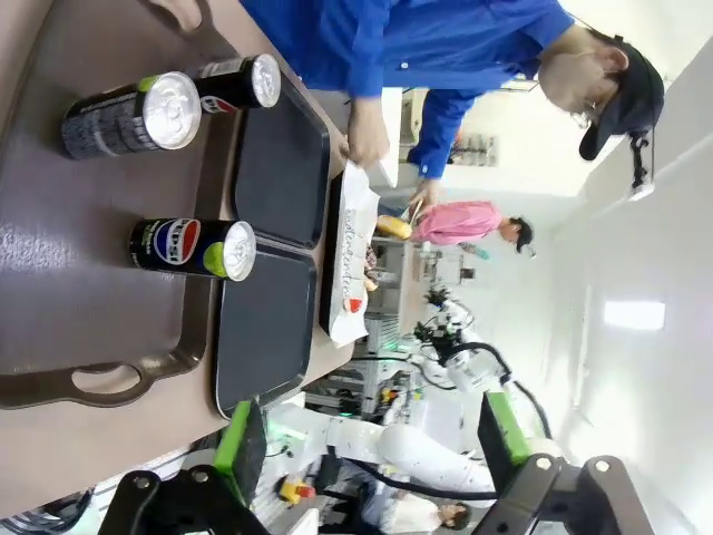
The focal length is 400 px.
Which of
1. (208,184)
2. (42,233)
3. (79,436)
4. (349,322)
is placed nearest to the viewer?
(42,233)

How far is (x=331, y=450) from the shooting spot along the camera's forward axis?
1.116 m

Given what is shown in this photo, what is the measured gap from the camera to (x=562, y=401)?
4615mm

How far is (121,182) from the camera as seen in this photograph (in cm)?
32.7

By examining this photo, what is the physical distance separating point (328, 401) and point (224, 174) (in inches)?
120.08

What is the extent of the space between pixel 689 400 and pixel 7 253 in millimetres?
3650

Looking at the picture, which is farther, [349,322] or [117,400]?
[349,322]

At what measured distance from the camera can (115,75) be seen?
0.958ft

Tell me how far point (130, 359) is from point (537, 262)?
5390 millimetres

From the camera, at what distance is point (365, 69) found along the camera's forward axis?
2.158 feet

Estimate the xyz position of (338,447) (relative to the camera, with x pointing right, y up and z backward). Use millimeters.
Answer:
(-54, -512, -1112)

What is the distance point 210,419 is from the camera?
0.496 m

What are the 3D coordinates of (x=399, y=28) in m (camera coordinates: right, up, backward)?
(0.077, 0.438, -0.630)

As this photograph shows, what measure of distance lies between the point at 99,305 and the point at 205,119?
0.825 ft

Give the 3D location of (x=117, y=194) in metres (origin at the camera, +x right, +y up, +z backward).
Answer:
(-0.221, 0.073, -0.324)

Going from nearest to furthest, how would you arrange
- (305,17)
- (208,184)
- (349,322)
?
1. (208,184)
2. (305,17)
3. (349,322)

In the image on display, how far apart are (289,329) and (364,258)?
371 millimetres

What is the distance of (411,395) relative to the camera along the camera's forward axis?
147.05 inches

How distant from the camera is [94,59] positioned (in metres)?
0.263

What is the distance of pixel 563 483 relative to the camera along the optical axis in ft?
0.294

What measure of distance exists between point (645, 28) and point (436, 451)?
3.684 meters

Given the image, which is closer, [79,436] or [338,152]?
[79,436]

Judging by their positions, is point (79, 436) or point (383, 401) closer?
point (79, 436)
